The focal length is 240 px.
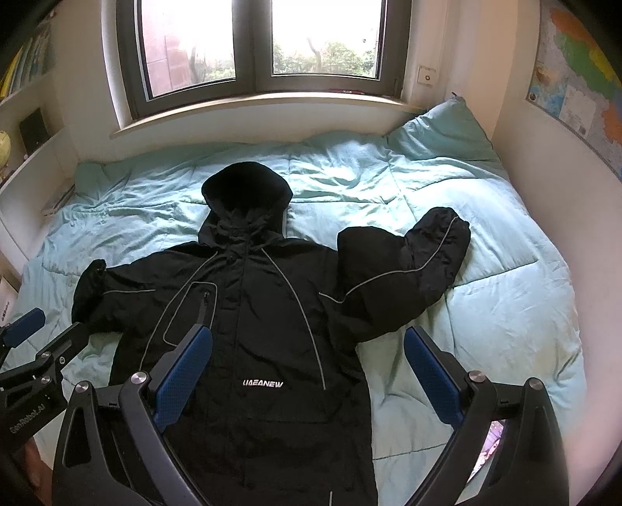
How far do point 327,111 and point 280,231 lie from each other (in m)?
0.51

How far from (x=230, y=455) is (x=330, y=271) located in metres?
0.43

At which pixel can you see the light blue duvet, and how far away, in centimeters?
(486, 312), 38.5 centimeters

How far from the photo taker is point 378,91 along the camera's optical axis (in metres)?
0.78

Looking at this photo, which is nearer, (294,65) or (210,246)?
(210,246)

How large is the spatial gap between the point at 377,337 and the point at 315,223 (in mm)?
339

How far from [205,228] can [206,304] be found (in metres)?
0.22

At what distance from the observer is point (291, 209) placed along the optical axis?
675 millimetres

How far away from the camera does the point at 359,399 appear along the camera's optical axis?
0.35m

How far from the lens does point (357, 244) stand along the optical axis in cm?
47.1

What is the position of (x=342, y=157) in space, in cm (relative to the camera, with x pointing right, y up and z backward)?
(11.2, 34.9, -77.2)

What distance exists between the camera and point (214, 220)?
60.8cm

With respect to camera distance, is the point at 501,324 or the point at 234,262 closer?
the point at 501,324

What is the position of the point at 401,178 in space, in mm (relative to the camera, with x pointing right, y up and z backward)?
(295, 260, -707)

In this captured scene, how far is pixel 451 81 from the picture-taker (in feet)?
1.87

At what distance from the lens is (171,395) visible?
7.0 centimetres

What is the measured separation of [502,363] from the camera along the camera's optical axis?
1.052 ft

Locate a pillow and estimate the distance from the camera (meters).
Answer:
(439, 136), 0.638 meters

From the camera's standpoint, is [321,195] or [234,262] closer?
[234,262]
